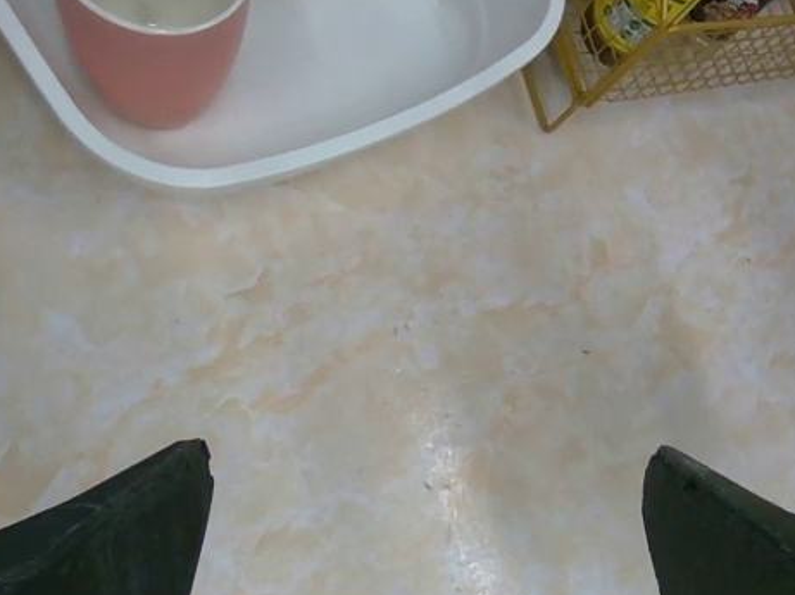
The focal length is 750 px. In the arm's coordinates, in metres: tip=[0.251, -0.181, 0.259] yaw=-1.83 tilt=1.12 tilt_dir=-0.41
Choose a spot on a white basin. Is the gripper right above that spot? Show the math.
White basin: at (388, 33)
Where the gripper would land: (265, 512)
Offset right in the picture ≈ 0.056 m
Offset up in the picture ≈ 0.282 m
Picture right, in the arm's axes = (cos(yaw), sin(yaw)) = (cos(-1.83), sin(-1.83)) = (-0.256, -0.967)
Picture up, in the arm's axes = (-sin(yaw), cos(yaw)) = (0.967, -0.256)
Move = offset right × picture right + offset up × picture up = 0.056 × (-0.256, -0.967) + 0.282 × (0.967, -0.256) = (0.258, -0.126) m
Goal = tip + move = (0.251, -0.181) + (0.258, -0.126) = (0.509, -0.307) m
Distance to move = √(0.258² + (-0.126)²) = 0.287 m
Lined up (within 0.02 m)? 0.287 ≥ 0.02, so no
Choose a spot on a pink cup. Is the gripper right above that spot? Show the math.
Pink cup: at (156, 7)
Where the gripper would land: (265, 512)
Offset right in the picture ≈ -0.074 m
Offset up in the picture ≈ 0.257 m
Picture right, in the arm's axes = (cos(yaw), sin(yaw)) = (cos(-1.83), sin(-1.83)) = (-0.256, -0.967)
Picture up, in the arm's axes = (-sin(yaw), cos(yaw)) = (0.967, -0.256)
Move = offset right × picture right + offset up × picture up = -0.074 × (-0.256, -0.967) + 0.257 × (0.967, -0.256) = (0.267, 0.006) m
Goal = tip + move = (0.251, -0.181) + (0.267, 0.006) = (0.518, -0.175) m
Distance to move = √(0.267² + 0.006²) = 0.267 m
Lined up (within 0.02 m)? 0.267 ≥ 0.02, so no
